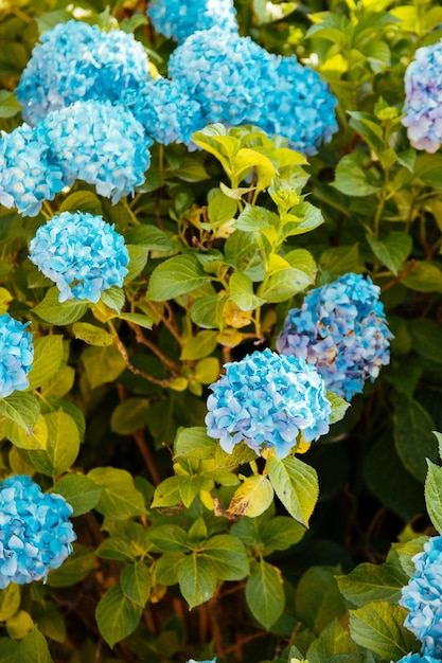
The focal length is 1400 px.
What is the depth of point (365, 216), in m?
1.697
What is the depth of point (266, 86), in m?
1.553
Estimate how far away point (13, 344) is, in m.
1.308
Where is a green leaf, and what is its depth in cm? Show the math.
Pixel: (413, 436)
Endpoints: (404, 396), (423, 482)
Size in the image = sqrt((423 - 404)**2 + (482 - 396)**2) = 88 px
True size ~ 11.0 cm
Distance = focal length * true size / size in the image = 1400 * 11.0 / 88 = 175.0 cm
